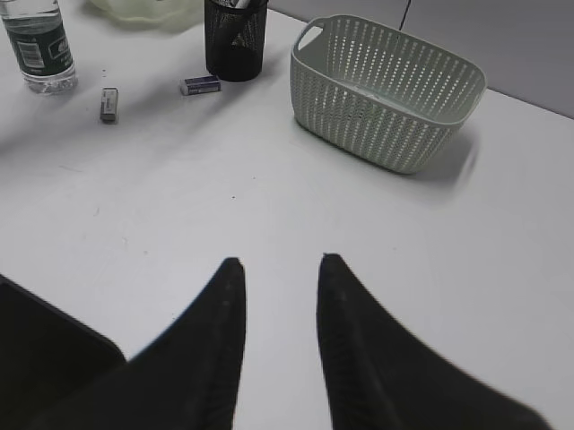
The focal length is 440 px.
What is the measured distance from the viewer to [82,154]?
1.539 ft

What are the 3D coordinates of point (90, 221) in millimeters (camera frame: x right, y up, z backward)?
(-187, -22, -417)

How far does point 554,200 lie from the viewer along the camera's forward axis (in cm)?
50.7

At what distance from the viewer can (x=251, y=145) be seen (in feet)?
1.67

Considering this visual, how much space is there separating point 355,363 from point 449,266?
0.39m

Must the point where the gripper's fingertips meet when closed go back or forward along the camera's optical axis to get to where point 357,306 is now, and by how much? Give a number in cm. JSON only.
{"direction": "back", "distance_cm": 3.1}

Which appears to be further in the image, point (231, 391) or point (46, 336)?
point (46, 336)

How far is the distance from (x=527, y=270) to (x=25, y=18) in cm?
56.3

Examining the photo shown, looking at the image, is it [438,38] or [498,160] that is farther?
[438,38]

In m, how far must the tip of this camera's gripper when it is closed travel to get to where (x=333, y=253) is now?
0.31

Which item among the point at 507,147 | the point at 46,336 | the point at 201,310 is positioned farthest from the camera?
the point at 507,147

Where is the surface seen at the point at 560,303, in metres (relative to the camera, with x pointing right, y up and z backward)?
(0.255, -0.099, -0.417)

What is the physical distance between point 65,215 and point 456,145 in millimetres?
448

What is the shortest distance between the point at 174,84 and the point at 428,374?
1.808ft

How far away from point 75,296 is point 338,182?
0.28 m

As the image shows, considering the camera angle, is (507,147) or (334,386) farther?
(507,147)

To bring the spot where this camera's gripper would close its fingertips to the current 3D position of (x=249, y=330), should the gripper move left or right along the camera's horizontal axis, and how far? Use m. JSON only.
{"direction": "left", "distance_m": 0.031}

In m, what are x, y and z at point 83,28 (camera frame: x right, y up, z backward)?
(-0.285, 0.237, -0.617)

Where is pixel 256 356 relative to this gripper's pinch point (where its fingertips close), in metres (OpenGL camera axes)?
(-0.025, -0.100, -0.231)

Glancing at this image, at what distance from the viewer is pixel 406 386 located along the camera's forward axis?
6.4cm

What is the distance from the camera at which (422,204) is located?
0.48 metres

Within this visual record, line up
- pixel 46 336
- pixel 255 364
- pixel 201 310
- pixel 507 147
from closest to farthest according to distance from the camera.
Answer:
pixel 201 310
pixel 255 364
pixel 46 336
pixel 507 147

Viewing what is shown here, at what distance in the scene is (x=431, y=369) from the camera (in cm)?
6.9

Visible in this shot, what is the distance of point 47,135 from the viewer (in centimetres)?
48.0

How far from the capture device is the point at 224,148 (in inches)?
19.72

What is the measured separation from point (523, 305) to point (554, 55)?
0.36 metres

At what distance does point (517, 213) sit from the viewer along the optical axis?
486 mm
